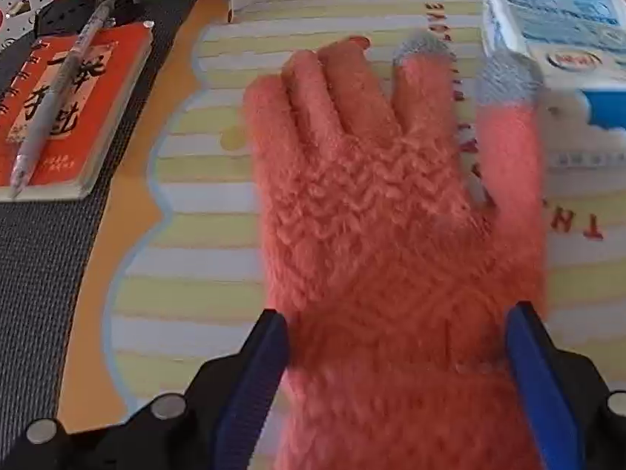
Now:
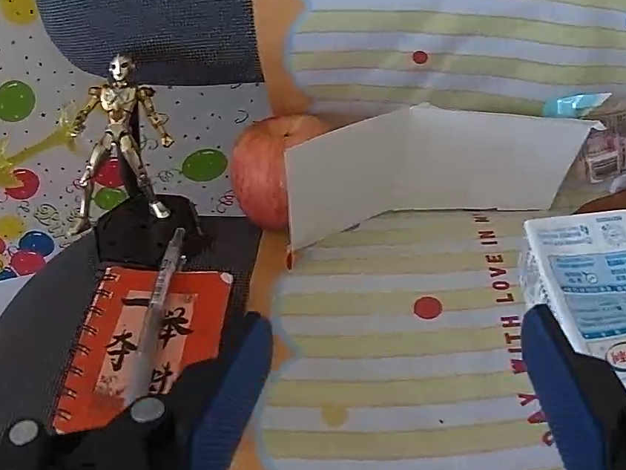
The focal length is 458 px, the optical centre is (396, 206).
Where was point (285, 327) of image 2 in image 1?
[203, 64]
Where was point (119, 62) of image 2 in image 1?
out of view
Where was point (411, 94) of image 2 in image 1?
out of view
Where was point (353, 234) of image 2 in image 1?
out of view
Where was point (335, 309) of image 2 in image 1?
[257, 48]
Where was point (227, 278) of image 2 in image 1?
[148, 24]
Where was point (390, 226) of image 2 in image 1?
out of view
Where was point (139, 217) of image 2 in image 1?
out of view
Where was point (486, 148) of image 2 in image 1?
out of view
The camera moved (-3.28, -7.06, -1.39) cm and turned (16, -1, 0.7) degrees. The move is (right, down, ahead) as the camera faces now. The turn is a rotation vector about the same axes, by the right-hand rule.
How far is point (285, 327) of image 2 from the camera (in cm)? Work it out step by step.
Match in image 1: (203, 64)
Lens distortion: too large to triangulate
Depth: about 22.6 cm
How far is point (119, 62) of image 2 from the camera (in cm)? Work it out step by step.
Match in image 1: out of view, so can't triangulate
Depth: about 22.5 cm
